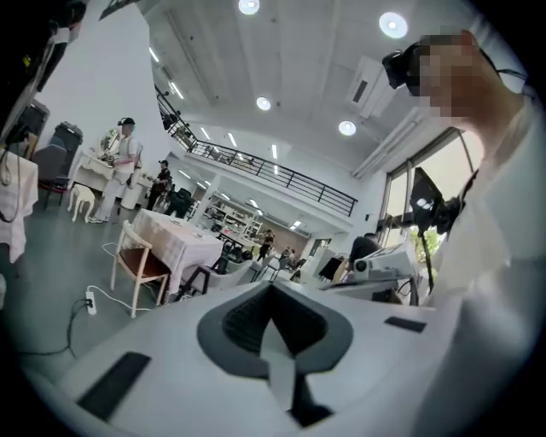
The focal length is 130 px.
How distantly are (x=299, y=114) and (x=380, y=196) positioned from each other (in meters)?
3.898

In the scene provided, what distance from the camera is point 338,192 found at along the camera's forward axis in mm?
4314

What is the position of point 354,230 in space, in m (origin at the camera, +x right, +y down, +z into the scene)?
(2.725, 0.408, 3.785)

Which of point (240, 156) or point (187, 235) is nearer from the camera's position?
point (187, 235)

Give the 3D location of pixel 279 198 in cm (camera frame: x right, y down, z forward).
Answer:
(27.3, -66.4, 422.6)

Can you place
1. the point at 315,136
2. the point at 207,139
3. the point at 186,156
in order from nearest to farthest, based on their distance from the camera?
the point at 315,136 < the point at 186,156 < the point at 207,139

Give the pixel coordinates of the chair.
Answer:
[136,269]

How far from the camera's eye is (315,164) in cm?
464.5

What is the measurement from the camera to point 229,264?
1239 millimetres

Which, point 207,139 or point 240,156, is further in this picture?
point 207,139

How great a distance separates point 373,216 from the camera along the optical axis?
320.9 cm

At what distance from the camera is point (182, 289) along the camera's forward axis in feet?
2.877

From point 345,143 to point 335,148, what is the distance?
1.320ft

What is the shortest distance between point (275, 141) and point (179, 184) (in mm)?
4779

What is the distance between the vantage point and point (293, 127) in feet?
14.051

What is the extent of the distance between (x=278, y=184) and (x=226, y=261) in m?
3.377

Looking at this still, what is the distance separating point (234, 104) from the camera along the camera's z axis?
411.8cm

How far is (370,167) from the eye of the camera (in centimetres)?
355.7
